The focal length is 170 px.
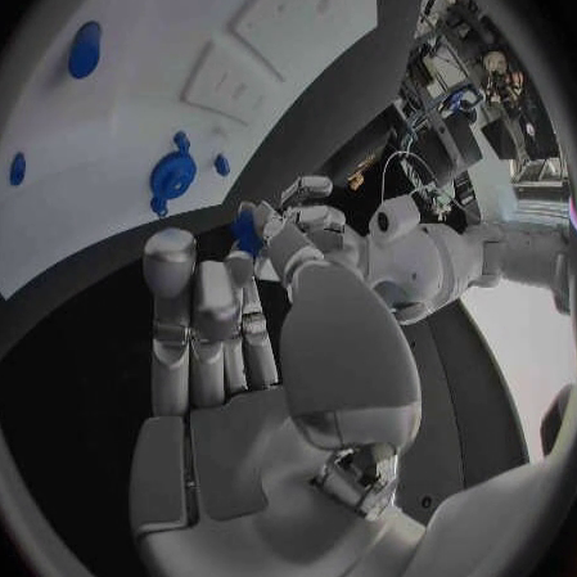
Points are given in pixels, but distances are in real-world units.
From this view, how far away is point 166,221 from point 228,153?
140mm

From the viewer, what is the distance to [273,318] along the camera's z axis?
2.904 feet

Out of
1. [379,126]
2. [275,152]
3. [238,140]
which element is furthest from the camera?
[379,126]

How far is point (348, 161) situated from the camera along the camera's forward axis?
3.992 ft

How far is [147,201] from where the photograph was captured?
0.166m

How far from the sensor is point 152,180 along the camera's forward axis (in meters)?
0.144

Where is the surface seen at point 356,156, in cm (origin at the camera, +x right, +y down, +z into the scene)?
(55.4, -84.3, 118.0)

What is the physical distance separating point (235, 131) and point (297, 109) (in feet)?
0.405

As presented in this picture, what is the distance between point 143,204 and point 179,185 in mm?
55

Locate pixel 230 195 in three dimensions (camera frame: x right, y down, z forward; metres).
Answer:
(-0.126, -0.165, 0.349)

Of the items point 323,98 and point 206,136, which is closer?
point 206,136

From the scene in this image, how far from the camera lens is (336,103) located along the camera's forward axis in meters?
0.279

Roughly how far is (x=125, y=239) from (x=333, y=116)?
0.460m

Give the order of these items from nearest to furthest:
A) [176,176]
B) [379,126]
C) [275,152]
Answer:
[176,176], [275,152], [379,126]

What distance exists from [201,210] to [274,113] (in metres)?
0.200

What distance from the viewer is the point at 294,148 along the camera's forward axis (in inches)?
14.07

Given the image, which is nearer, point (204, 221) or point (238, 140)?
point (238, 140)

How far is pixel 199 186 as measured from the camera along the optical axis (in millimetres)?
235

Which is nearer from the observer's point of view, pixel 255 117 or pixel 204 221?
pixel 255 117

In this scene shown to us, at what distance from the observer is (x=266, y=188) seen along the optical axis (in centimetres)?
45.2

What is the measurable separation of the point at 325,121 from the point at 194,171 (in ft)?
1.031

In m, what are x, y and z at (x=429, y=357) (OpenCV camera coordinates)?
(1.560, 0.605, 1.491)

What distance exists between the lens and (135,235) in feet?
0.655
